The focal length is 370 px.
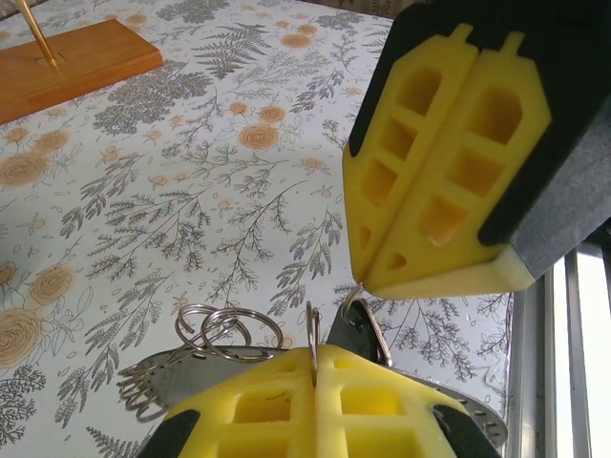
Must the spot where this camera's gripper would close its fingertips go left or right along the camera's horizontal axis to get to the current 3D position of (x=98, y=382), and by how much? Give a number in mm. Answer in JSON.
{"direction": "left", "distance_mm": 130}

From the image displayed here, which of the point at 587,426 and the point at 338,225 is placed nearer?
the point at 587,426

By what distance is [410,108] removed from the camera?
0.090 metres

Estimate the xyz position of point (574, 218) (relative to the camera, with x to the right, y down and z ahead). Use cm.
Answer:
(5.7, -0.2, 7.9)

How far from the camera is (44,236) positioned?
0.957ft

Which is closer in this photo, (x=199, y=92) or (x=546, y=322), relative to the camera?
(x=546, y=322)

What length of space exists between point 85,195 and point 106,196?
0.73 inches

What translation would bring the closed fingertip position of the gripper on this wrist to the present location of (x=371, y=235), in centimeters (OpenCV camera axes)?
(1.4, -3.3, 0.0)

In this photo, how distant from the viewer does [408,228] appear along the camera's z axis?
8.6 centimetres

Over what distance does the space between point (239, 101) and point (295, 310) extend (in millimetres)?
263

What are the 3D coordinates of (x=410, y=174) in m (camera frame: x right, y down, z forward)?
(0.023, -0.013, 0.085)

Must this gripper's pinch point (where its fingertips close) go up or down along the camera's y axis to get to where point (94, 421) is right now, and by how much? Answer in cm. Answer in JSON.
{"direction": "down", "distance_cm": 7.6}

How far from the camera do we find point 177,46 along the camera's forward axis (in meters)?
0.493

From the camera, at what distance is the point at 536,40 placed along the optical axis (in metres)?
0.065

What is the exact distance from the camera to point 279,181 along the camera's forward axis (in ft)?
1.109

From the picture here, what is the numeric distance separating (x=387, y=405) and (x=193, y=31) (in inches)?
22.69

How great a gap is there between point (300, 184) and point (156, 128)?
0.552ft

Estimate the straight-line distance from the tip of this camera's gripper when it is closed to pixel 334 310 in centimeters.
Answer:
16.9

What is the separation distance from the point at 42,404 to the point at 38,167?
22.2cm

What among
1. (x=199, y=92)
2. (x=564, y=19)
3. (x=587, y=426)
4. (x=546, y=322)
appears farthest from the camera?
(x=199, y=92)

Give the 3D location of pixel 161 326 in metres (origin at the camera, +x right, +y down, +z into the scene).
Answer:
(-0.099, 0.065, 0.248)

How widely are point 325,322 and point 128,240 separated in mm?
167

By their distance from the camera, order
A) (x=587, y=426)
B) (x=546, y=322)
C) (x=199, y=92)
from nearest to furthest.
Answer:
(x=587, y=426)
(x=546, y=322)
(x=199, y=92)

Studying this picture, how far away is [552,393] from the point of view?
0.231 m

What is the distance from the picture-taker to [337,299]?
266 mm

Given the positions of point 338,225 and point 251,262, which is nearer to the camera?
point 251,262

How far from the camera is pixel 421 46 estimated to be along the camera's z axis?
8.4 cm
